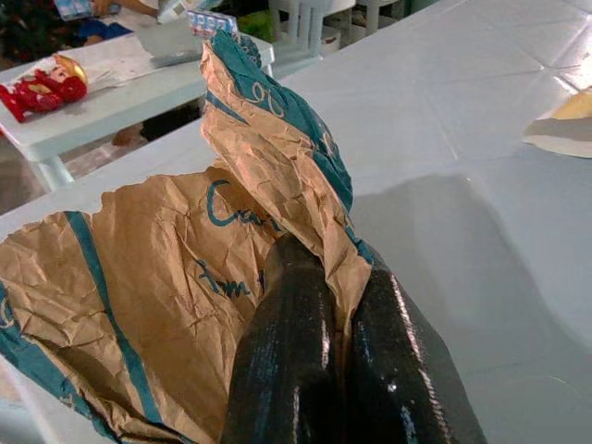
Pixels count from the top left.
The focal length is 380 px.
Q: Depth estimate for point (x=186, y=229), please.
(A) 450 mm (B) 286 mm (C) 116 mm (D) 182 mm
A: C
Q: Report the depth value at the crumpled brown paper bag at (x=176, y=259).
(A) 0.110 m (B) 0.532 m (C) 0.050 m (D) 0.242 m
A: A
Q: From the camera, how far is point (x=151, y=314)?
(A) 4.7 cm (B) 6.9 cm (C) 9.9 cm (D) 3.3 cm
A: C
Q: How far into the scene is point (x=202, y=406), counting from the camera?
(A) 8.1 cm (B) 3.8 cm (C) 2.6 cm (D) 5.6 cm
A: A
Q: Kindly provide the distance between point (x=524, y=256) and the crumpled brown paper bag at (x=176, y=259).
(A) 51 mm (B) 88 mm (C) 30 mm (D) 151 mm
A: D
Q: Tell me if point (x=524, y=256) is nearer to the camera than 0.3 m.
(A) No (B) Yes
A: B
